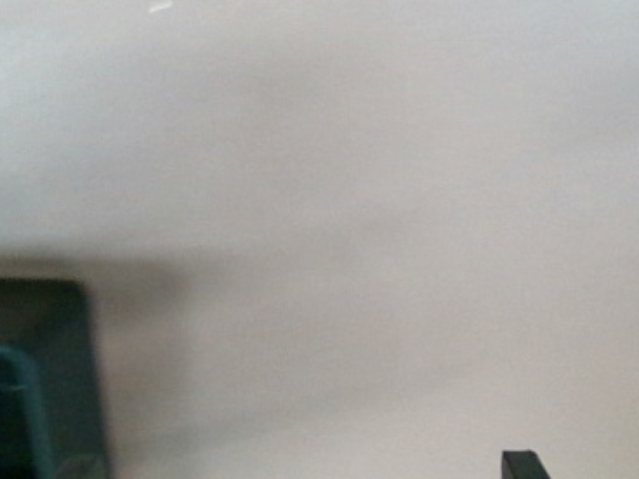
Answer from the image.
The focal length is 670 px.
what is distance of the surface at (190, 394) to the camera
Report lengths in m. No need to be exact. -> 0.46 m
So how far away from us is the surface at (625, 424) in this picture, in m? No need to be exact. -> 0.44 m
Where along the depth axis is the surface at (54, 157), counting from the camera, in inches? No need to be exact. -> 16 in
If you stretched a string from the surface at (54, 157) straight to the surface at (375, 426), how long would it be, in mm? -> 270 mm
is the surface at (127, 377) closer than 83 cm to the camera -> yep
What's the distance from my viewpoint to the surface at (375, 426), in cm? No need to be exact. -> 46 cm
